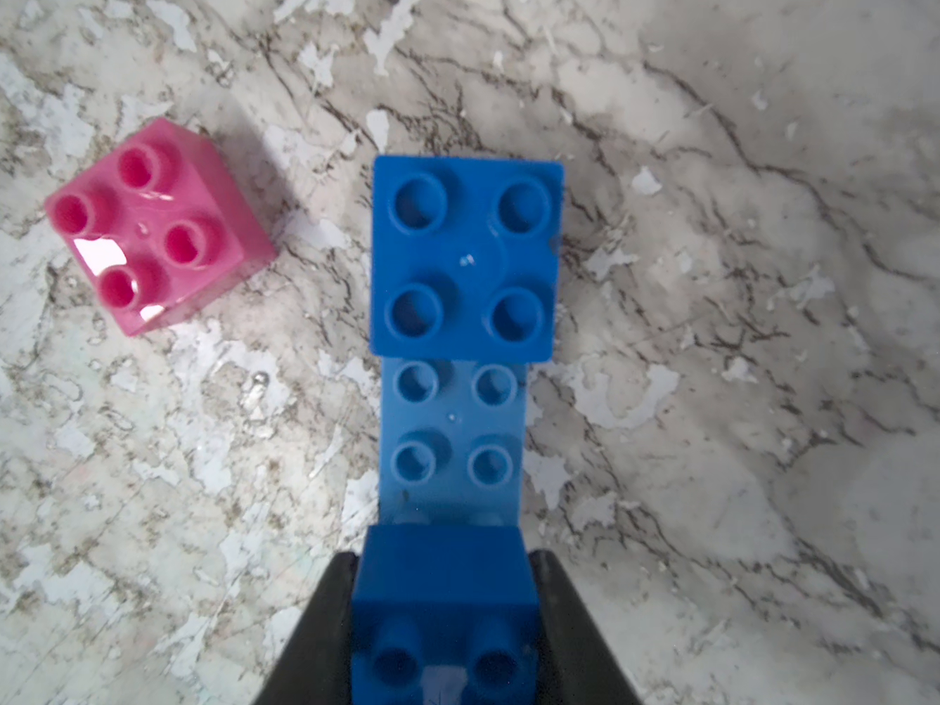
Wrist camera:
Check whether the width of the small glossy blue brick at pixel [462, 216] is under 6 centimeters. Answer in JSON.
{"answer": true}
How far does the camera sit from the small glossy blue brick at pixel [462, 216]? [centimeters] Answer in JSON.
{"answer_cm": 7.7}
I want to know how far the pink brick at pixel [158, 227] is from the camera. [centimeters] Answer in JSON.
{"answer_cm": 9.9}
